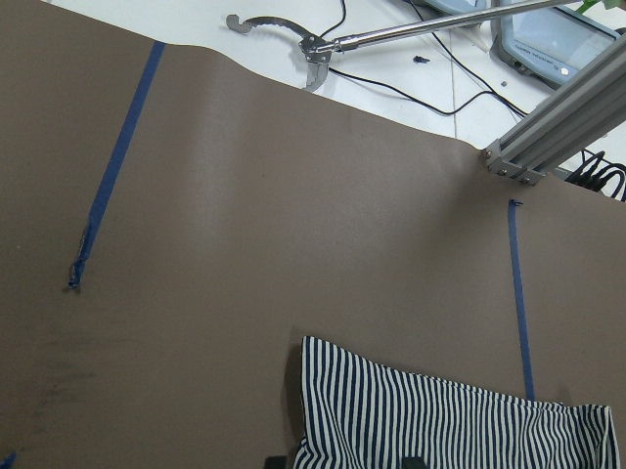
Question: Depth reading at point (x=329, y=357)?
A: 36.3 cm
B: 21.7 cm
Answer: A

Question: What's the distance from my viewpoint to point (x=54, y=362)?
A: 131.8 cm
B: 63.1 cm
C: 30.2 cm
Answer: C

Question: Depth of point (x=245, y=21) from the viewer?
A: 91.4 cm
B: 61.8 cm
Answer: B

